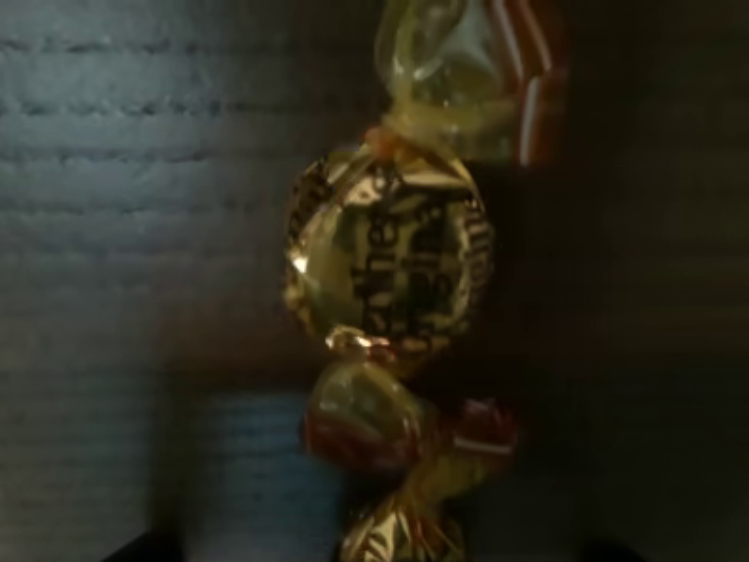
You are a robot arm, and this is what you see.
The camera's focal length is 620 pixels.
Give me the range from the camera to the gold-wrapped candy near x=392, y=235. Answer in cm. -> approximately 5.7 centimetres
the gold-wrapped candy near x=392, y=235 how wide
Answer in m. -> approximately 0.020 metres
